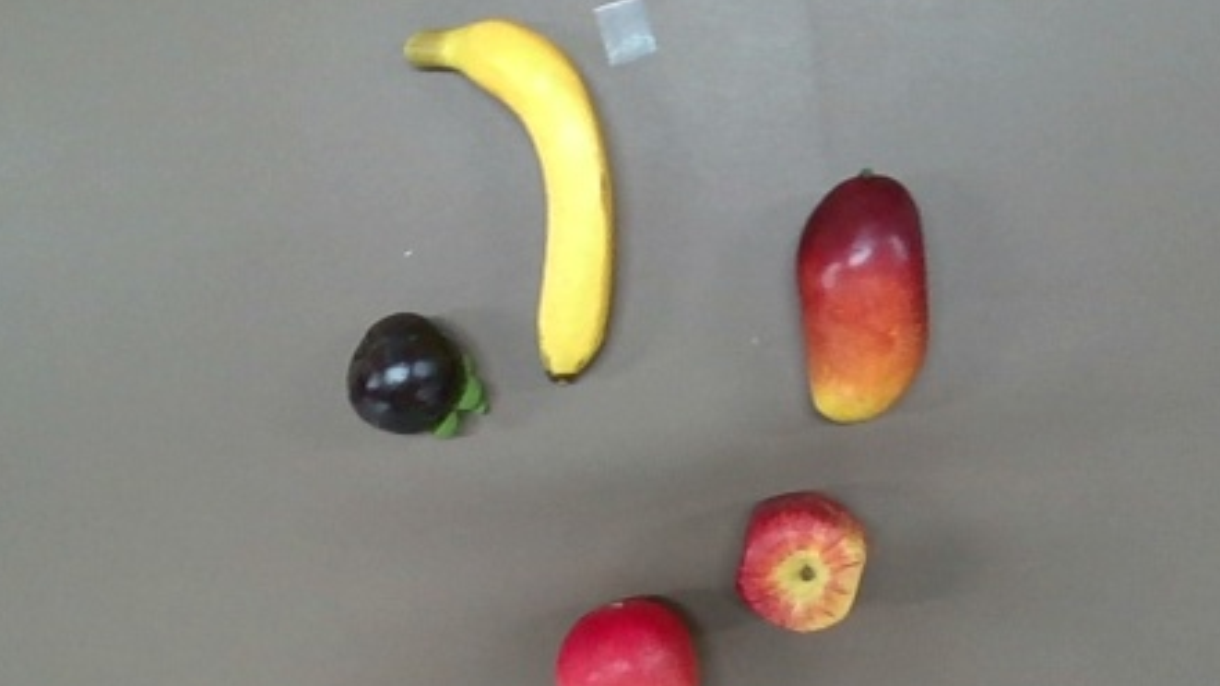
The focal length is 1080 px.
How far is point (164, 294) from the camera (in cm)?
58.8
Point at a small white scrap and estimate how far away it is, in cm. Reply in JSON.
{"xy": [623, 23], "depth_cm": 54.2}
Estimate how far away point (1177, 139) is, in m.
0.53
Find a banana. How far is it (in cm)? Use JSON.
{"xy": [507, 59], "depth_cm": 52.4}
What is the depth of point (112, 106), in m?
0.57
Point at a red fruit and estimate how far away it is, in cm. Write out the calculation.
Position in the image: (629, 668)
Edges: (557, 677), (698, 677)
Size in the image = 698 - 557 = 141 px
Actual size ≈ 7.4 cm
Depth = focal length × actual size / size in the image = 1080 × 7.4 / 141 = 56.7 cm
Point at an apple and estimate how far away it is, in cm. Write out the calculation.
Position in the image: (800, 565)
Edges: (785, 626), (819, 492)
Size in the image = √((819 - 785)² + (626 - 492)²) = 138 px
Actual size ≈ 7.0 cm
Depth = focal length × actual size / size in the image = 1080 × 7.0 / 138 = 54.8 cm
